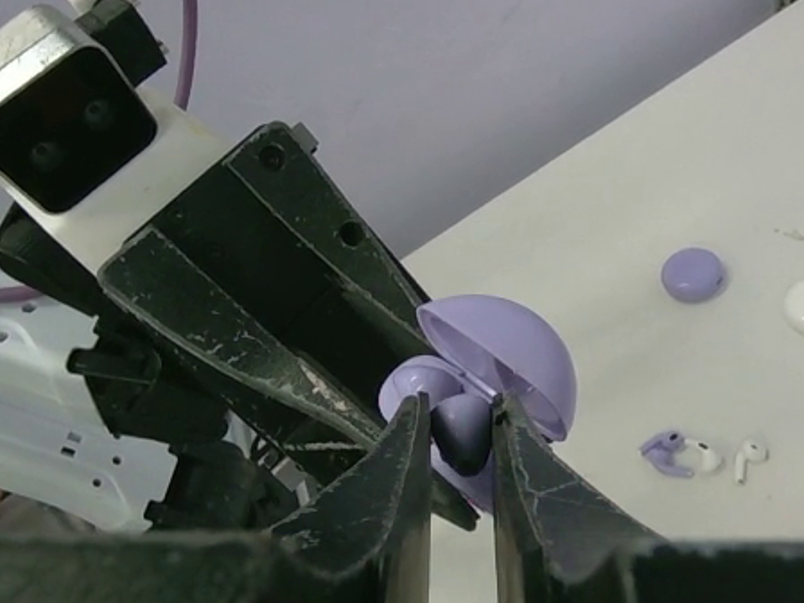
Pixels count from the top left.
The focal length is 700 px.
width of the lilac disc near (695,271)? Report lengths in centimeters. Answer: 5.0 cm
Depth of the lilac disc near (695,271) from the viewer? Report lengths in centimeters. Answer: 57.3 cm
